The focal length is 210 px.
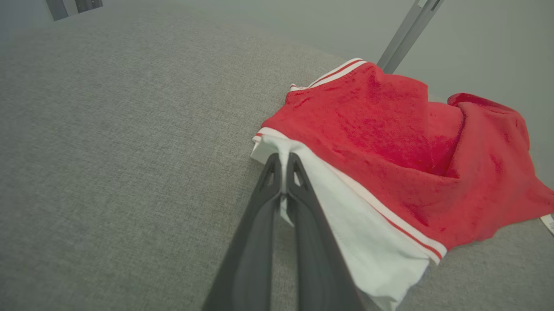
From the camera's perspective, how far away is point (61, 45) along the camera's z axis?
20.9 centimetres

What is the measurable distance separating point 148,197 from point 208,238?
0.05 metres

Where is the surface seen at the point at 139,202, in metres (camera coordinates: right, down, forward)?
(-0.087, 0.034, 0.131)

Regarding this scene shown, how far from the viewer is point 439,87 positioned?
2.319 feet

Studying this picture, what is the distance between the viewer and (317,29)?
0.65 meters

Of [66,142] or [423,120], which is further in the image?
[423,120]

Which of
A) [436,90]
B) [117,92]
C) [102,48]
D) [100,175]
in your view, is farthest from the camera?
[436,90]

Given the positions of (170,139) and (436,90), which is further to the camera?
(436,90)

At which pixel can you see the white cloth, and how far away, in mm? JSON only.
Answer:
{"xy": [368, 241], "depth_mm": 125}

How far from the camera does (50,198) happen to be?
11.9cm

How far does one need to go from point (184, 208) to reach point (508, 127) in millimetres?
393

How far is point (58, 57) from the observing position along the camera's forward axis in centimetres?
19.4

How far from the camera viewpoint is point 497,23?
55.2 centimetres

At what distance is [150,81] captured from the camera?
19.8 centimetres

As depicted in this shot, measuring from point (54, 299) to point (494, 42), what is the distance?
0.98m

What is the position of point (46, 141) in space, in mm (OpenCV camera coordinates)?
(-160, -5, 139)

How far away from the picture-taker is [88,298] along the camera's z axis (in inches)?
4.00

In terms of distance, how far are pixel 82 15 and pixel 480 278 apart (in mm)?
520
